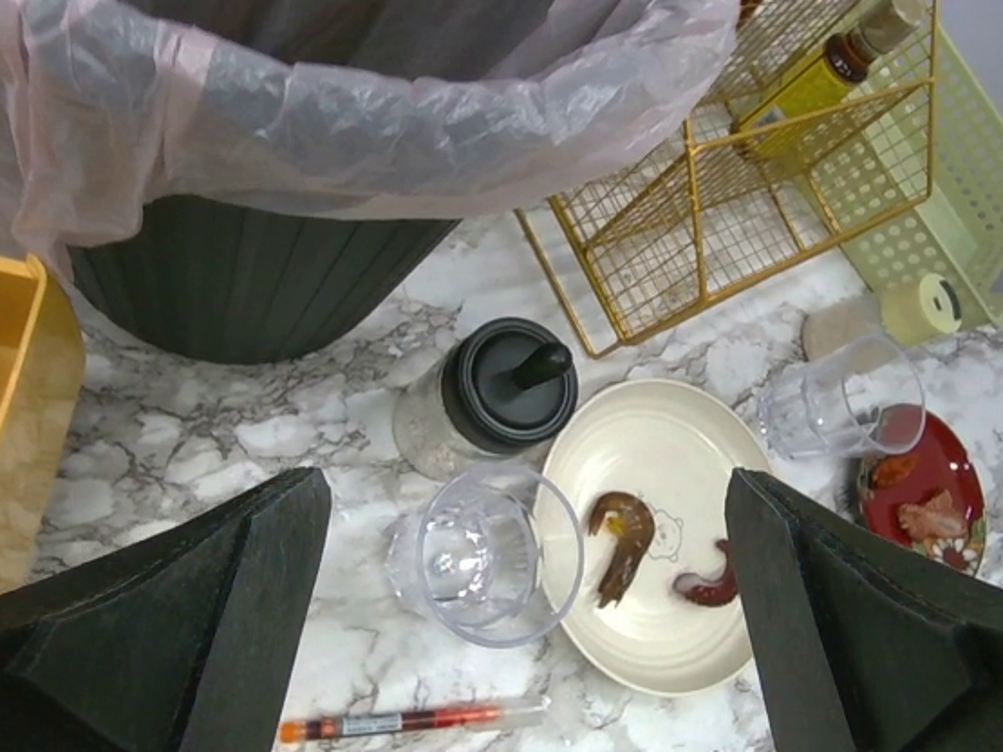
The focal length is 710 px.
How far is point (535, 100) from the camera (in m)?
0.16
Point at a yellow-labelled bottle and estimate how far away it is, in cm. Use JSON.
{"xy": [817, 85], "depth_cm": 47.7}
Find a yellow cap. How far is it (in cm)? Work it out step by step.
Position in the image: (918, 311)
Edges: (883, 326), (957, 295)
Size in pixels = sqrt((957 - 883)**2 + (326 - 295)**2) = 80 px
Physical size ~ 5.5 cm
Distance = focal length * physical size / size in pixels = 710 * 5.5 / 80 = 48.8 cm
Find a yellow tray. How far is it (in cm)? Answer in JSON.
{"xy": [28, 335], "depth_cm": 18.9}
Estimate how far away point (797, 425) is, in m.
0.52
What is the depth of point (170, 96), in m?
0.13
